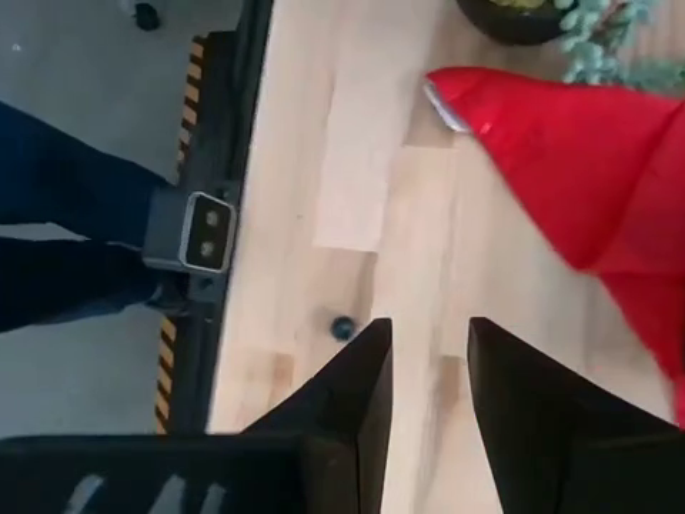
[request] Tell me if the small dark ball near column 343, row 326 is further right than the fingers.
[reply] No
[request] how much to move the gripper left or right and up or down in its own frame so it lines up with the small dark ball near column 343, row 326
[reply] Left by 4.0 centimeters, then down by 7.9 centimeters
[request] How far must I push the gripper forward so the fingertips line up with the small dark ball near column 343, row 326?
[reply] Roughly 14.8 centimeters
